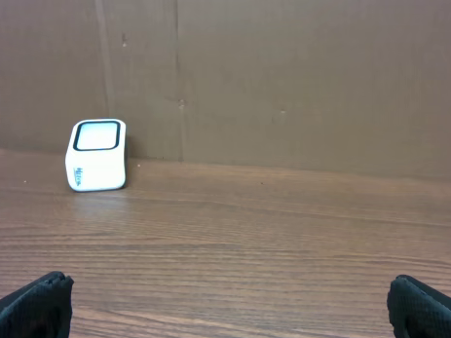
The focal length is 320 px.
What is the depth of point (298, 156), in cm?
62.0
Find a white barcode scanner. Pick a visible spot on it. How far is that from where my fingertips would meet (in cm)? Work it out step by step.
Where the fingertips would meet: at (236, 289), depth ≈ 9.5 cm
White barcode scanner: at (96, 147), depth ≈ 51.9 cm
Forward = object depth − fingertip depth = 51.9 − 9.5 = 42.4 cm
Right of the fingertips ≈ -23.2 cm
Down from the fingertips ≈ -7.8 cm
Distance = √(forward² + right² + down²) = √(42.4² + (-23.2)² + (-7.8)²) = 49.0 cm
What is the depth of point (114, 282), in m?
0.341
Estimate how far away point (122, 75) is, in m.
0.591
